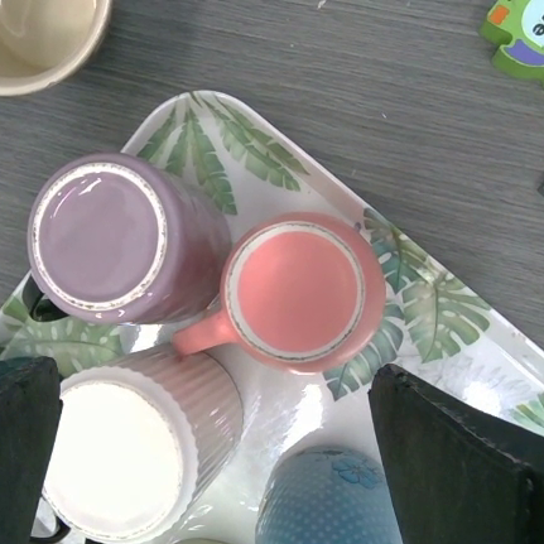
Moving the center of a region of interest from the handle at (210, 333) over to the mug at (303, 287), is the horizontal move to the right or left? right
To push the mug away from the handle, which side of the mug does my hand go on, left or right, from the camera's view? left
